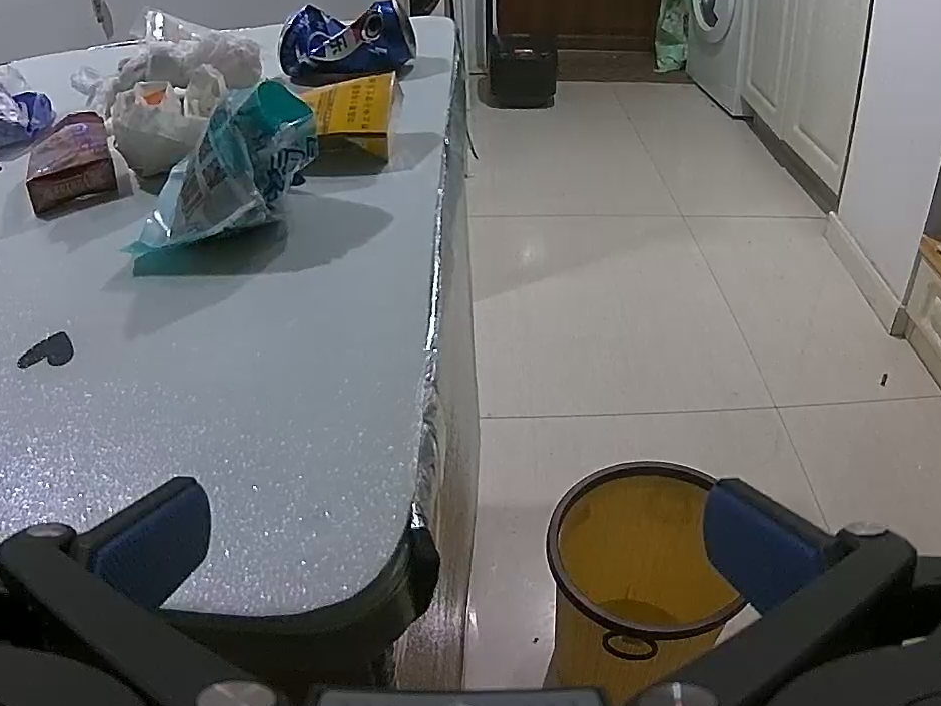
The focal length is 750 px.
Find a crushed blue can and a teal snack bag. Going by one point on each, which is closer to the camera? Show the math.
Crushed blue can: pixel (349, 41), depth ≈ 53.9 cm
Teal snack bag: pixel (234, 181), depth ≈ 31.7 cm
Comparison: 31.7 < 53.9
Answer: teal snack bag
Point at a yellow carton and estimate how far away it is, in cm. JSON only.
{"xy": [354, 111], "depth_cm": 40.5}
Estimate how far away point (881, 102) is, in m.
1.494
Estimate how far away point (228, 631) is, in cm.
17.3
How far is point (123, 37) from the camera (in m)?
1.245
